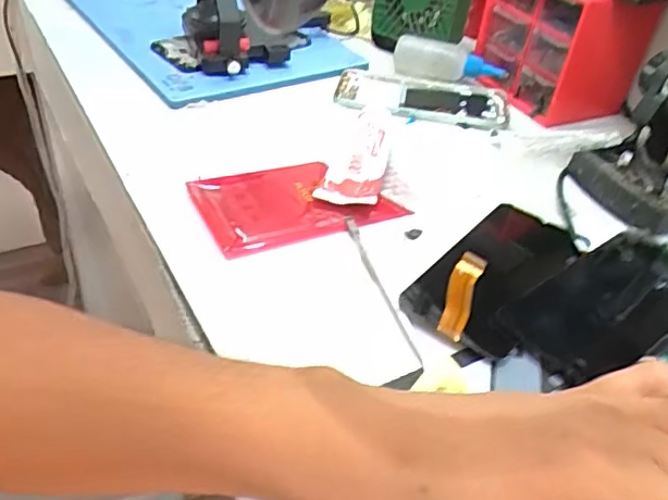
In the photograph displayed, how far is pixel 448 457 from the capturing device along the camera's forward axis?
0.595 ft

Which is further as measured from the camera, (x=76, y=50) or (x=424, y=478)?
(x=76, y=50)

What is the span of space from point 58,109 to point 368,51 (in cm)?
36.6

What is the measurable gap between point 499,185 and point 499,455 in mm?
347

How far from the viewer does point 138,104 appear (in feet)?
1.907

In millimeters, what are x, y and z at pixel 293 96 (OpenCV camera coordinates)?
(-40, -149, 600)

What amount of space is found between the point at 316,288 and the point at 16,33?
450 millimetres

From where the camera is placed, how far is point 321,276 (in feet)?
2.531

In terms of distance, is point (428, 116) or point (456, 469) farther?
point (428, 116)

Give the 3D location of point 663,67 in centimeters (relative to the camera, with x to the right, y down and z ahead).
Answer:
(25.9, -14.3, 48.8)

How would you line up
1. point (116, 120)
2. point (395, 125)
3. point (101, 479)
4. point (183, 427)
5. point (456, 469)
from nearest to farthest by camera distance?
point (456, 469), point (183, 427), point (101, 479), point (395, 125), point (116, 120)

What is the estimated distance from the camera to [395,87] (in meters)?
0.625

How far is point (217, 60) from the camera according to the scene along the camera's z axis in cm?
58.6

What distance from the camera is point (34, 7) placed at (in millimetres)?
649

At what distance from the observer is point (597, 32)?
1.738ft

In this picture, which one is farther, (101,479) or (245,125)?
(245,125)

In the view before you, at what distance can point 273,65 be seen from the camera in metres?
0.612

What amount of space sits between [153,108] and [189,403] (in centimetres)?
40.5

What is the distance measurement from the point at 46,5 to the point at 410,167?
0.445 metres

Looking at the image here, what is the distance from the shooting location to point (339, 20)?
744mm

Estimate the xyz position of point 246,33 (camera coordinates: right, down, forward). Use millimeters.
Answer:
(-83, -207, 590)

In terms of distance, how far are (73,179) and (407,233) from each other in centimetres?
61.6

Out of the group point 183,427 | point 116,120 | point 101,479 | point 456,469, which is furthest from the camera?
point 116,120
